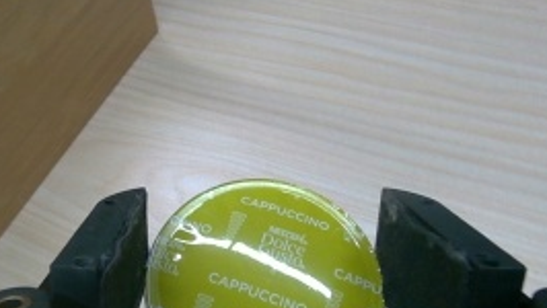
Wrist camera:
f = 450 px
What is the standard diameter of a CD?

A standard CD is 12 centimetres in diameter.

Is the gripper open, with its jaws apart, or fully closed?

The gripper is open, with its jaws apart.

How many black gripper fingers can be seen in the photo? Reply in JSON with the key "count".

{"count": 2}

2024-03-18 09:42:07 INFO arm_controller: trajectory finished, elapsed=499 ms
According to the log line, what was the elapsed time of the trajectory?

The elapsed time was 499 ms.

Based on this photo, what's the distance between the green cappuccino capsule at <262, 290> and the surface at <399, 17>? Round it.

21 centimetres

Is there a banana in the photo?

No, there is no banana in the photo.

